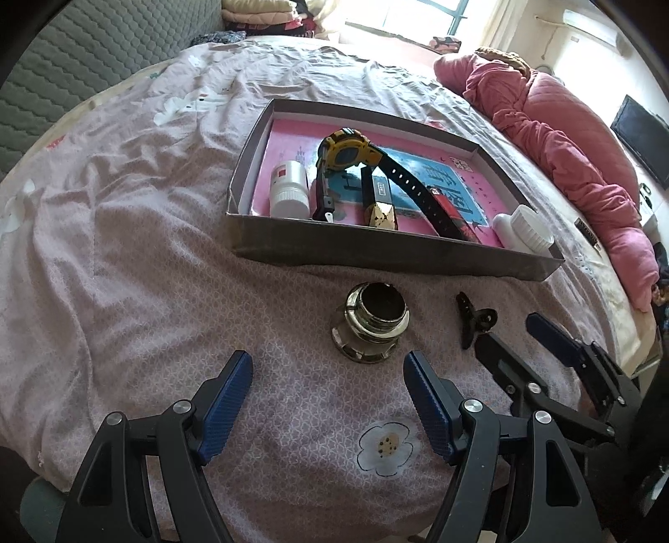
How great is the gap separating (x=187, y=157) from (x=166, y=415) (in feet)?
0.763

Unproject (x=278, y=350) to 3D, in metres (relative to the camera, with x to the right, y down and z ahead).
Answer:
(-0.027, 0.033, 0.129)

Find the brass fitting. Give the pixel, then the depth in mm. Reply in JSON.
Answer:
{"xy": [371, 320], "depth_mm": 127}

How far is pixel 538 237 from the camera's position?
174mm

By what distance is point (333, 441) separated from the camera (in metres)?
0.109

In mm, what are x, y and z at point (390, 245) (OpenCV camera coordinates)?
(36, -24, 151)

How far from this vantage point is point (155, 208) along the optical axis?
14.7 centimetres

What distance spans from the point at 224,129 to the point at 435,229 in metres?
0.239

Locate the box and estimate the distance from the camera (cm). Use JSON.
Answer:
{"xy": [376, 251], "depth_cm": 15.5}

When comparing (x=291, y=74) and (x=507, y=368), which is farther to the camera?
(x=291, y=74)

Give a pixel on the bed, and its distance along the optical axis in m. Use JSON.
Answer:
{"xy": [126, 251], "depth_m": 0.135}

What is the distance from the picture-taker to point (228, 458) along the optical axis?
9.4cm

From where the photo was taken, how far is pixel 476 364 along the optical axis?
0.151 m

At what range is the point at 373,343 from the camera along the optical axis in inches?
5.26

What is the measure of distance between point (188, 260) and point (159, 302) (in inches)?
1.24

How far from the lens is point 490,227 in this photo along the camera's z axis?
0.740 ft

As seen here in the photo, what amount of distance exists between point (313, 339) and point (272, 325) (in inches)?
0.93

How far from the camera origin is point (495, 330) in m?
0.169

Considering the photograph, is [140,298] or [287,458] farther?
[140,298]

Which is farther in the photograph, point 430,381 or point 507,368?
point 507,368
